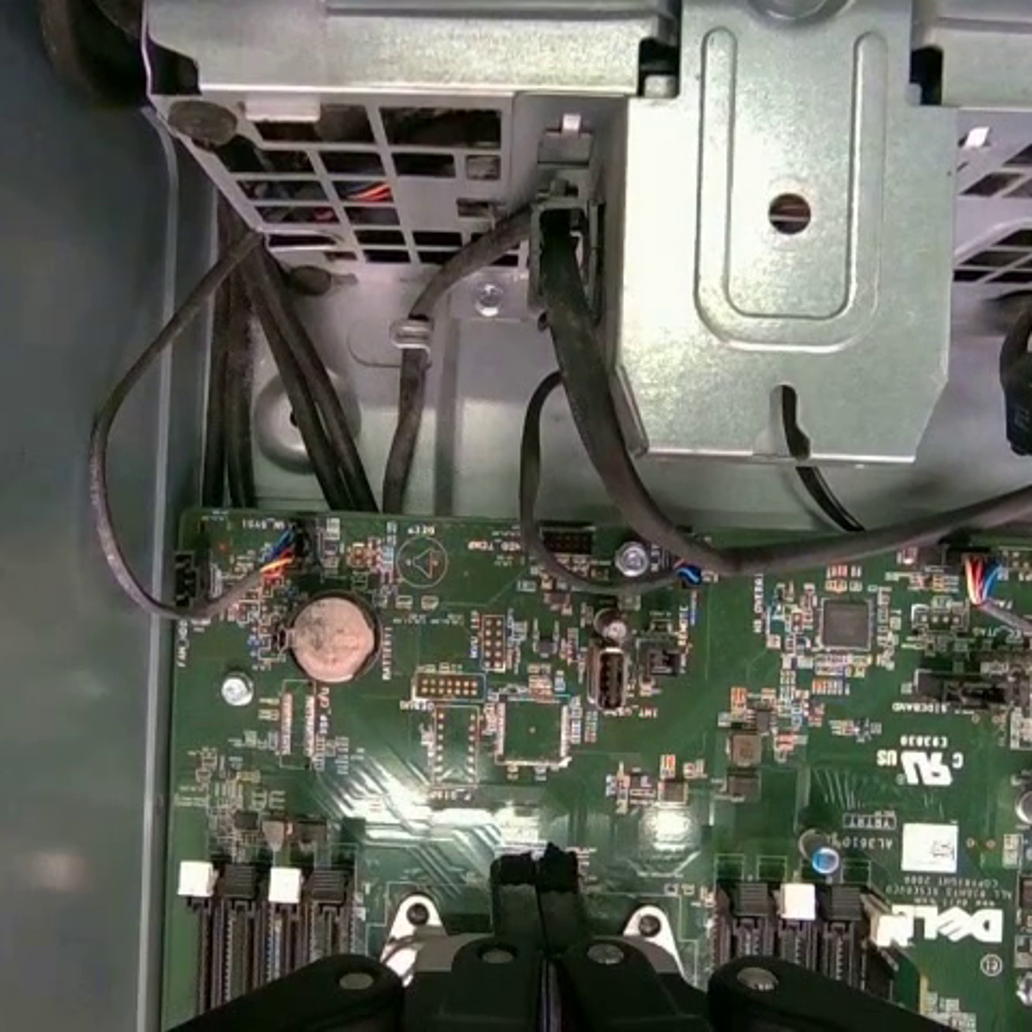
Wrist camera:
Depth reading at the metal drive cage @ x=770, y=239? Approximately 123 millimetres
Judging from the image, how far is the metal drive cage @ x=770, y=239 from the coin battery @ x=334, y=637? Approximately 127 millimetres
Does a 42 millimetres opening suffice to grasp the coin battery @ x=334, y=637 across its width? True or false? True
depth of the coin battery @ x=334, y=637 Approximately 201 millimetres
